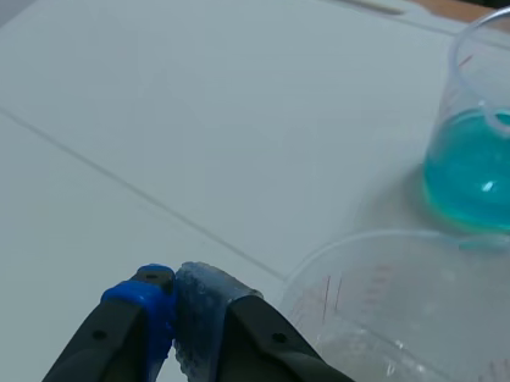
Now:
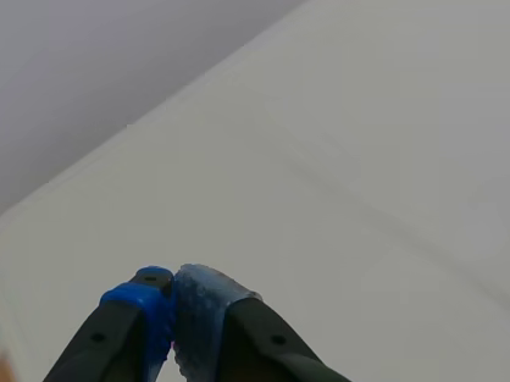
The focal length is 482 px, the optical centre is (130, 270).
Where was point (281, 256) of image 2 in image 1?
[38, 253]
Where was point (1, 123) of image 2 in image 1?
out of view
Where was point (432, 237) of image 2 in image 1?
[168, 216]
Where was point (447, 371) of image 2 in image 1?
hidden
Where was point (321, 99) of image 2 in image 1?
[65, 90]
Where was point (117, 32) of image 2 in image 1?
out of view
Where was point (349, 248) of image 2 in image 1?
[100, 236]
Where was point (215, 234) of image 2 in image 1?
out of view
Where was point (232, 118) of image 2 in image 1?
out of view
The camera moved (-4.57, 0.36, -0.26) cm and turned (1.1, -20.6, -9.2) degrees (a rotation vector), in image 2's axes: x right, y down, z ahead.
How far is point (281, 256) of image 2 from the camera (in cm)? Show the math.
Same point in image 1: (38, 253)
Lens distortion: small
With the camera's turn undone = (38, 253) rotated by (-1.1, 20.6, 9.2) degrees = (216, 262)
Parallax in x = 216 - 281 = -65 px
Pixels from centre = 216 - 130 = 86 px
Depth = (focal length * move right - pixels from centre * move ahead) / parallax = (482 * (-4.57) - 86 * (-0.26)) / (-65) = (-2202.74 - (-22.36)) / (-65) = -2180.38 / (-65) = 33.5 cm
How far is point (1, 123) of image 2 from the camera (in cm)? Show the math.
Same point in image 1: out of view, so can't triangulate
Depth by eye ~ 56.8 cm
